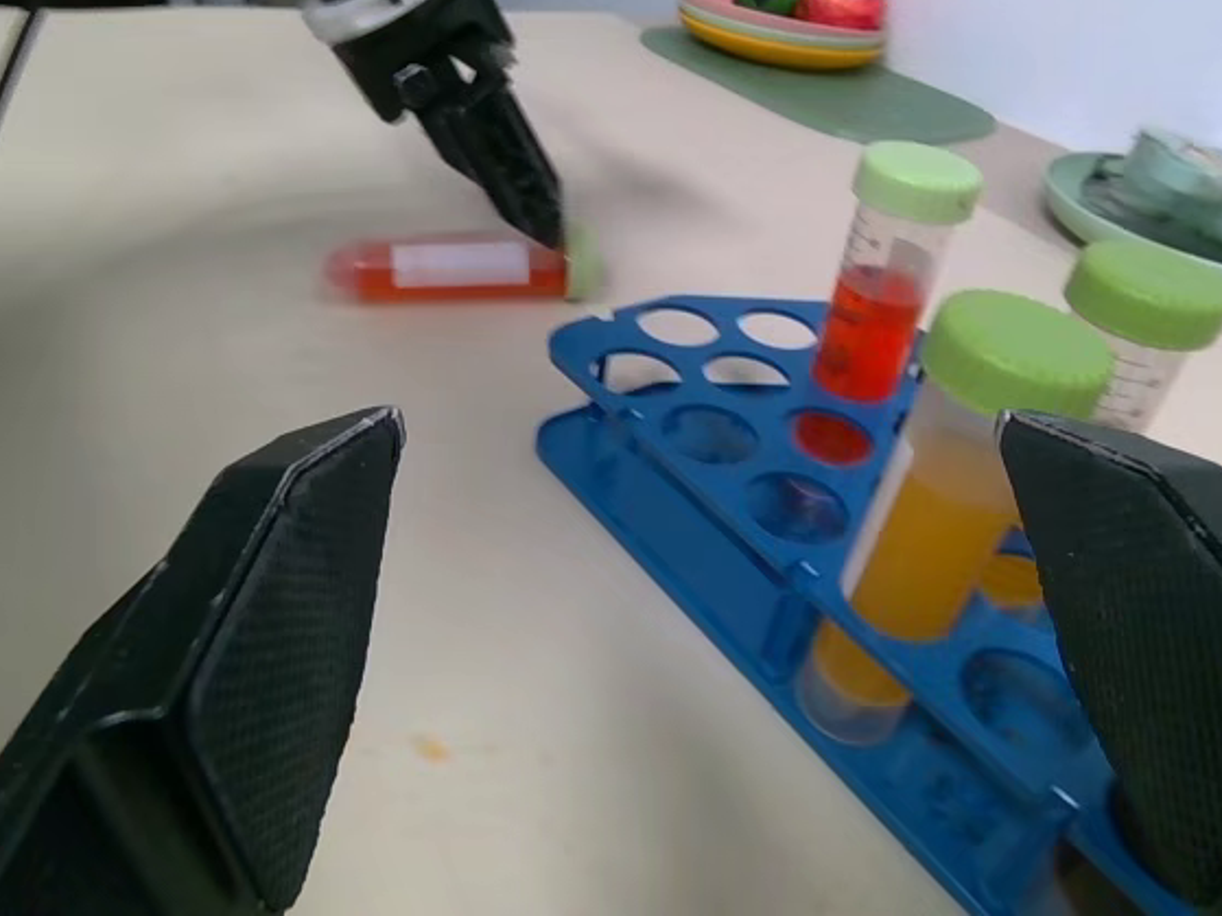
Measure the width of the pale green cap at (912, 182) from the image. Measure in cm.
The pale green cap at (912, 182) has a width of 3.1 cm.
